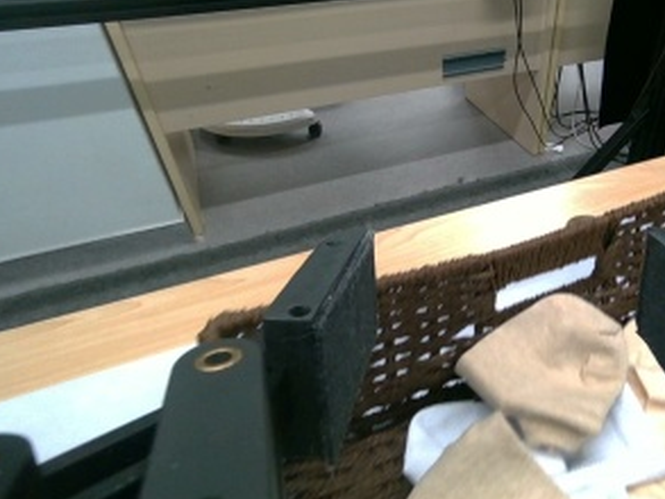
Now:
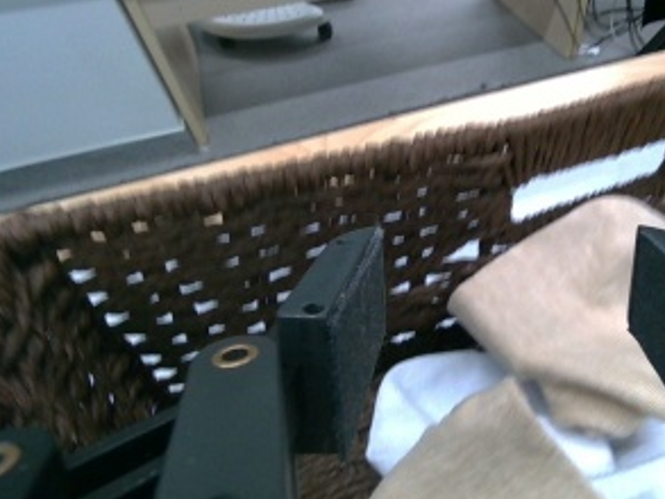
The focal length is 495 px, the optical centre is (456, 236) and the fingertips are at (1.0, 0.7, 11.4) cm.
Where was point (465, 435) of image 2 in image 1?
[471, 447]
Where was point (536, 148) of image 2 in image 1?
[510, 266]
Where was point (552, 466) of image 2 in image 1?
[526, 465]
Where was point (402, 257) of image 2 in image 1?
[426, 336]
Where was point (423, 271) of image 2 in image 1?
[438, 345]
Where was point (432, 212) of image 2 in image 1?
[446, 306]
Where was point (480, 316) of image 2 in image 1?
[476, 374]
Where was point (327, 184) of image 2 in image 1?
[389, 292]
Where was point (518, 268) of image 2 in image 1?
[500, 342]
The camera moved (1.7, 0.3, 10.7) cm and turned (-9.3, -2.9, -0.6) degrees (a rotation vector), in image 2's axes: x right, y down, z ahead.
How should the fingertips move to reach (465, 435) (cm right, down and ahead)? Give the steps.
Match in image 1: (471, 447)
Lens distortion: small
With the camera's turn undone = (471, 447) rotated by (9.3, 2.9, 0.6) degrees = (493, 358)
Shift in y = 358 - 435 = -77 px
Pixels from centre = 358 - 236 = 122 px
Depth = (focal length · move down - pixels from centre · move ahead) / shift = (495 · 0.3 - 122 · 10.7) / (-77) = (148.5 - 1305.4) / (-77) = -1156.9 / (-77) = 15.0 cm
Right of the camera = (x - centre x) · depth / focal length = (465 - 456) · 15.0 / 495 = 0.3 cm
Down from the camera = (y - centre y) · depth / focal length = (435 - 236) · 15.0 / 495 = 6.0 cm
Offset = (right, down, depth) - fingertips = (0.3, 6.0, 15.0) - (1.0, 0.7, 11.4) = (-0.7, 5.3, 3.6) cm
Between the fingers? no
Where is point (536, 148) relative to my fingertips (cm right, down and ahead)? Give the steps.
Match in image 1: (510, 266)
Lens distortion: small
With the camera's turn undone = (510, 266) rotated by (9.3, 2.9, 0.6) degrees = (536, 186)
Shift in y = 186 - 148 = 38 px
Pixels from centre = 186 - 236 = -50 px
Depth = (focal length · move down - pixels from centre · move ahead) / shift = (495 · 0.3 - (-50) · 10.7) / 38 = (148.5 - (-535)) / 38 = 683.5 / 38 = 18.0 cm
Right of the camera = (x - centre x) · depth / focal length = (536 - 456) · 18.0 / 495 = 2.9 cm
Down from the camera = (y - centre y) · depth / focal length = (148 - 236) · 18.0 / 495 = -3.2 cm
Offset = (right, down, depth) - fingertips = (2.9, -3.2, 18.0) - (1.0, 0.7, 11.4) = (1.9, -3.9, 6.6) cm
Between the fingers? no
